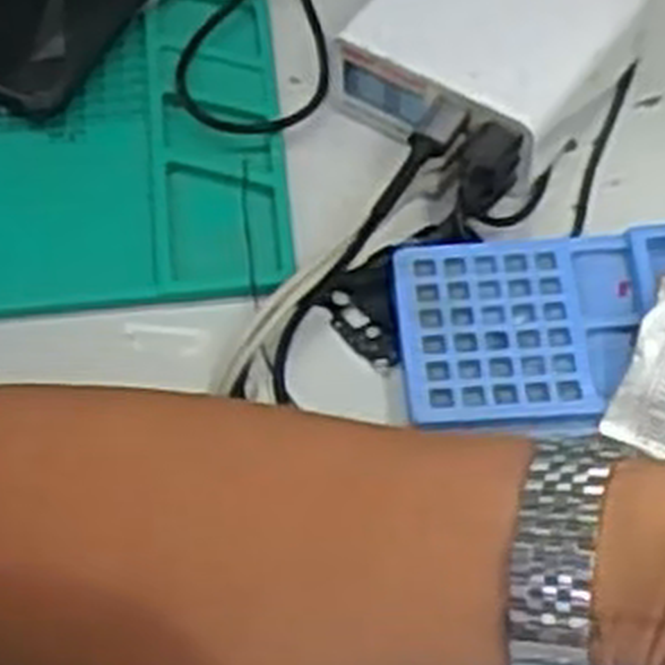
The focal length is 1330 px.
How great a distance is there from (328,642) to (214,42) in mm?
273

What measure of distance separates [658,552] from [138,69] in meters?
0.311

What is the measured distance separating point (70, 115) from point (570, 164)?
0.628 feet

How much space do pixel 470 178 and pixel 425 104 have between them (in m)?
0.037

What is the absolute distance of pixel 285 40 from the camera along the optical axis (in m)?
0.558

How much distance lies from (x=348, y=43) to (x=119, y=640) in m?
0.236

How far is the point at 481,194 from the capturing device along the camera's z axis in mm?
479

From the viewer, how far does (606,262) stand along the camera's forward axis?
1.532ft

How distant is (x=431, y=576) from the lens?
0.341m

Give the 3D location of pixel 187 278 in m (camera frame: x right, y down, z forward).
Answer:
(-0.052, -0.019, 0.477)

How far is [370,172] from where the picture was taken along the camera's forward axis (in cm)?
50.7

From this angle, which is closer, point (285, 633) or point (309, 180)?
point (285, 633)

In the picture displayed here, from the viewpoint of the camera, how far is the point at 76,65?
53.4 cm

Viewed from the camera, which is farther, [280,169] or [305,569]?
[280,169]

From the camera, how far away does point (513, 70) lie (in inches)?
19.05

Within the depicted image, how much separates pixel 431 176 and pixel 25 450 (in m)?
0.189

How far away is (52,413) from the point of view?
39.2cm

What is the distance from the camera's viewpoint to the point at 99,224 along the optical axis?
49.5 cm

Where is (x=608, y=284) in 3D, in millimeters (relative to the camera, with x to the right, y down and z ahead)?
(94, -16, 463)

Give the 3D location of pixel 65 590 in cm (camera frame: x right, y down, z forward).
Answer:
(-7.7, 7.4, 37.4)
